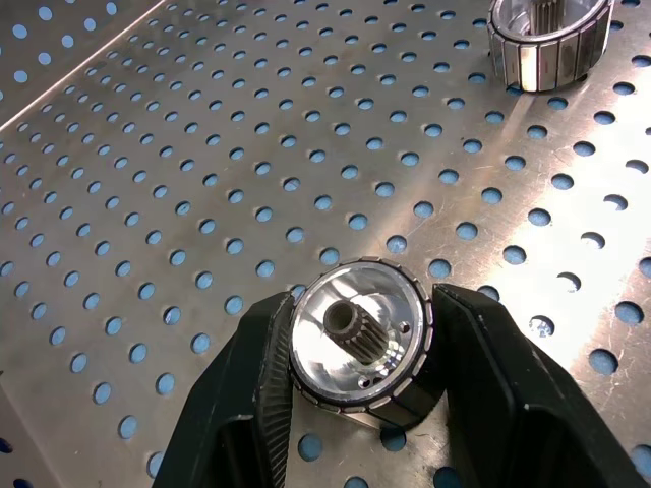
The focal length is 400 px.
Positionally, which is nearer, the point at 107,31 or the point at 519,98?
the point at 519,98

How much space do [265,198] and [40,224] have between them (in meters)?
0.116

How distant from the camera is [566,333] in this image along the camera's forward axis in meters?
0.103

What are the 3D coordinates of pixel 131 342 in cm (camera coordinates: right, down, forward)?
(-6.8, 3.3, 13.8)

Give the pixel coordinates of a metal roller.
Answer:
(354,334)

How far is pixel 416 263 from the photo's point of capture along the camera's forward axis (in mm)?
125

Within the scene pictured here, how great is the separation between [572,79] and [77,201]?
0.699 ft

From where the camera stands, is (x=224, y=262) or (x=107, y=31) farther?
(x=107, y=31)

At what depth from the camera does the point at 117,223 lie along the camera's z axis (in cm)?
17.1

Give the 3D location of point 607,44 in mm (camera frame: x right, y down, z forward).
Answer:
(105, -76, 147)

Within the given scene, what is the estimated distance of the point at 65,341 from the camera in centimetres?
14.6

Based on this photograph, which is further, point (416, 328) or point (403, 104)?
point (403, 104)

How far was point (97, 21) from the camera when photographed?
9.60 inches

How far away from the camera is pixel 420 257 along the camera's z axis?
0.411ft

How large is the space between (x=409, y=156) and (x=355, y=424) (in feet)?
0.308

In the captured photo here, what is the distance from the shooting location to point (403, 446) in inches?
3.85

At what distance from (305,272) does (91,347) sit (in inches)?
3.23

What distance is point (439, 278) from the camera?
120 mm
